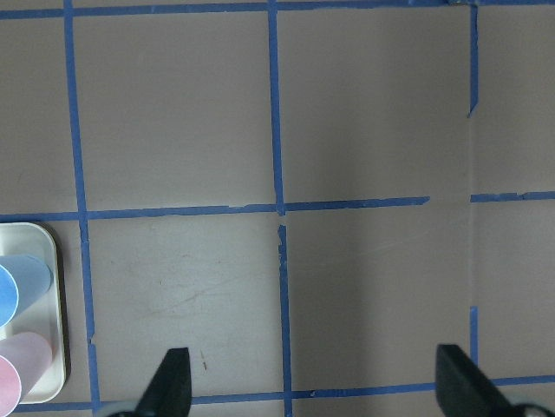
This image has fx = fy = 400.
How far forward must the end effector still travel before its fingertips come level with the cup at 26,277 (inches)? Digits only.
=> 10.6
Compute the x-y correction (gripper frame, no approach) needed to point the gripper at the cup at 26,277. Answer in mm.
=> 290 left; 47 down
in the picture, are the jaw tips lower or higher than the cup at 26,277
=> lower
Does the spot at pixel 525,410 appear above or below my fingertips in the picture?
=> below
